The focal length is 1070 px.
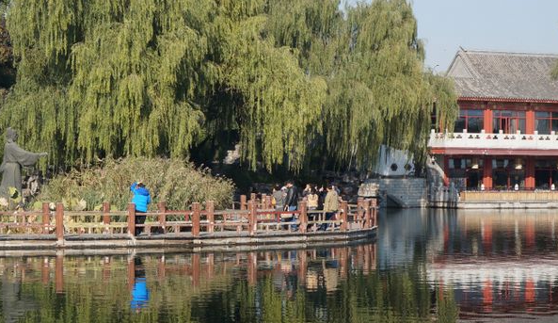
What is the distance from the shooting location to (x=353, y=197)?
59472 mm

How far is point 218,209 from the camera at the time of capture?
36.5 meters

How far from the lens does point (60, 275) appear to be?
2389cm

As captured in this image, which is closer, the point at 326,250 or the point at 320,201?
the point at 326,250

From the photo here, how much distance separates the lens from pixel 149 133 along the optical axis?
115 feet

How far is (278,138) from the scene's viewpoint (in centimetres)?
3927

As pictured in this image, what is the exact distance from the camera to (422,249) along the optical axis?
33581 mm

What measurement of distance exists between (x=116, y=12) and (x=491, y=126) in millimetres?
37748

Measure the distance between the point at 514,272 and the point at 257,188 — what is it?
26146 millimetres

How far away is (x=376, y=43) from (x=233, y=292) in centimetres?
3274

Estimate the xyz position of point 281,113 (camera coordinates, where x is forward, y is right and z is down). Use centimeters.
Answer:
(3931, 10, -176)

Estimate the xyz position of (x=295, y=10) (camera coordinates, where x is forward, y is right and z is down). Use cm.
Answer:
(4787, 75, -671)

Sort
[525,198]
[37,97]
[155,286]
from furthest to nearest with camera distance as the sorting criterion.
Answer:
[525,198] → [37,97] → [155,286]

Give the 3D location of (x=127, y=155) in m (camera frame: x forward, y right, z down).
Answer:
(35.34, -5.02, -0.19)

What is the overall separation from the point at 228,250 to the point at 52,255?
200 inches

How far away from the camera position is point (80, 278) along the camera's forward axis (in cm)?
2334

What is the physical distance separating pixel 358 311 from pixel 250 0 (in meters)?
23.4

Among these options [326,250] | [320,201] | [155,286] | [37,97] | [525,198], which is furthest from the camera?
[525,198]

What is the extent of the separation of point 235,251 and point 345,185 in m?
30.0

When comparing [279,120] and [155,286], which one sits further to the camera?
[279,120]

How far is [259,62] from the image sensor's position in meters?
39.4

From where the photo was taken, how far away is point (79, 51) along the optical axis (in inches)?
1402

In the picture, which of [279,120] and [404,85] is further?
[404,85]
